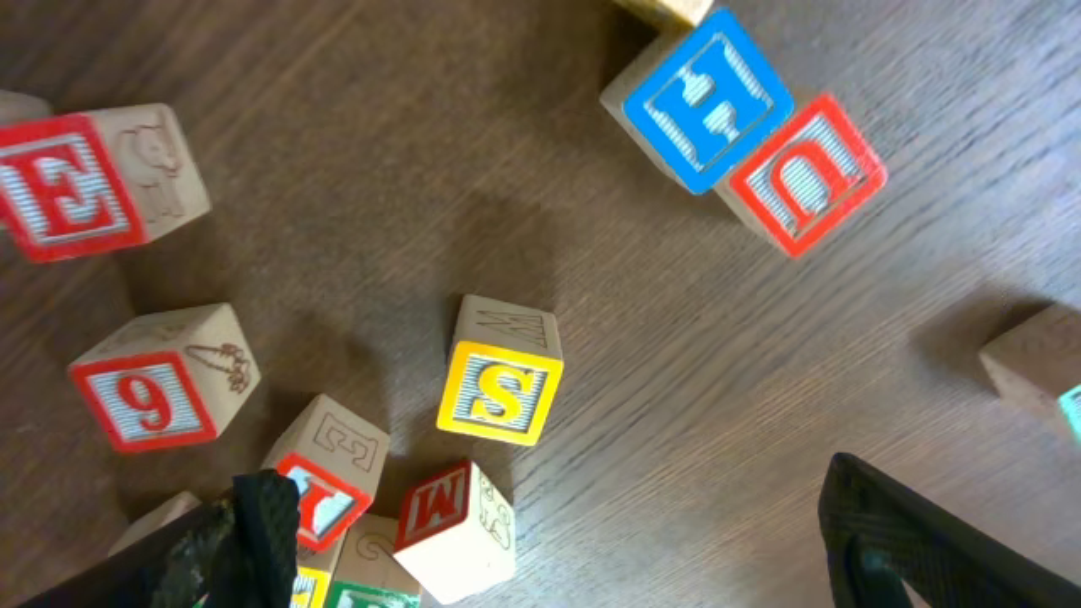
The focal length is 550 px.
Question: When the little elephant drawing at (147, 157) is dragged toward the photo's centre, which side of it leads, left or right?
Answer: right

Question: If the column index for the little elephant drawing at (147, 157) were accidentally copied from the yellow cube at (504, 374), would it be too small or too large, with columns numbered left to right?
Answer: too large

